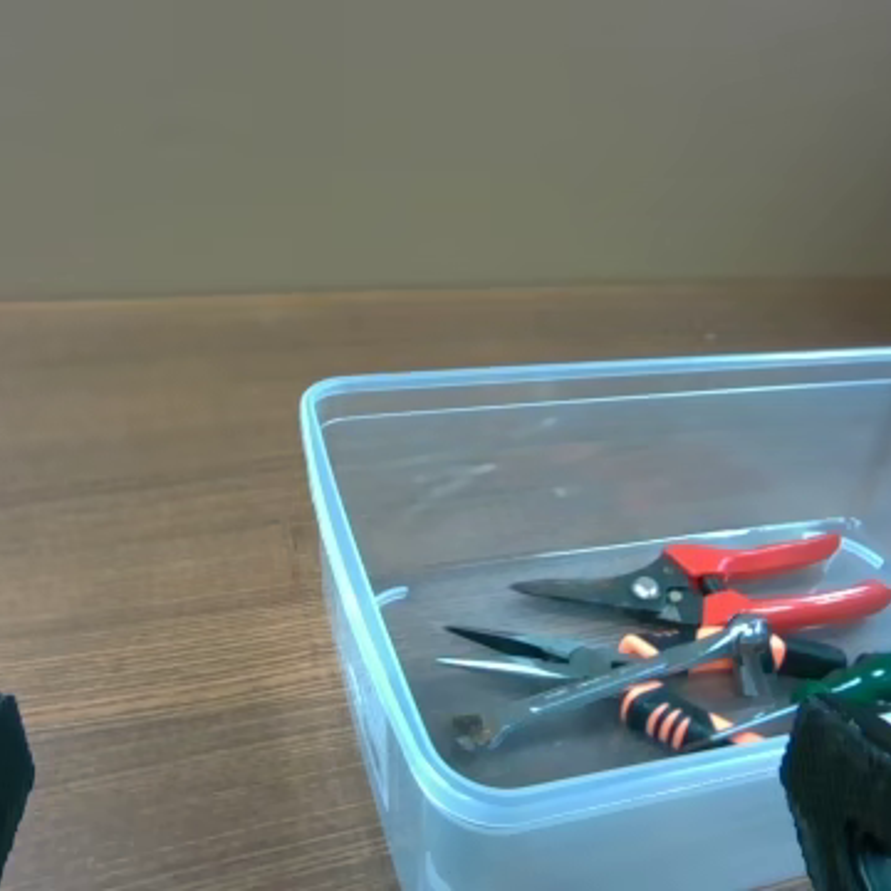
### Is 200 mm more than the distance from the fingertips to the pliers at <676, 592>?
no

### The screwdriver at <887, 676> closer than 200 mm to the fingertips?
no

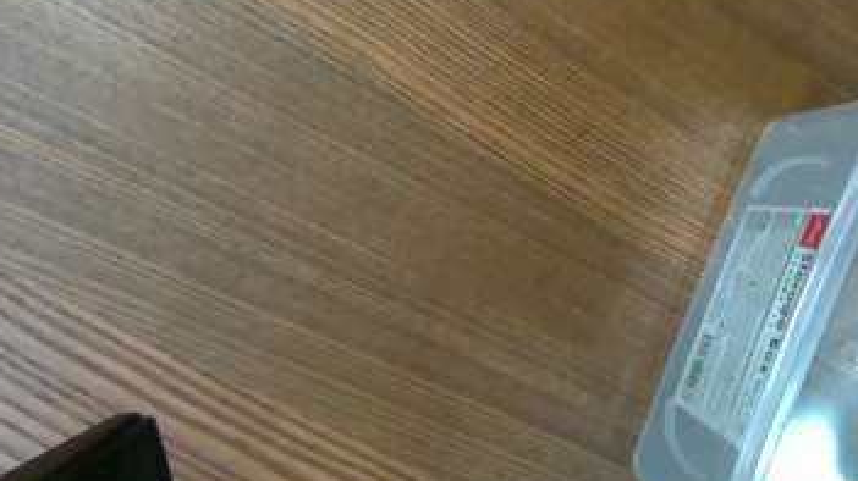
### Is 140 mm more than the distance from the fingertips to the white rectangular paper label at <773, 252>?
no

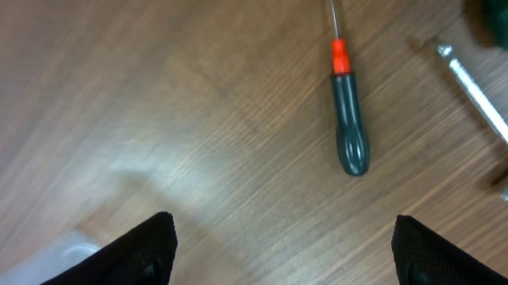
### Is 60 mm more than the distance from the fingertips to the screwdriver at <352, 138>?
no

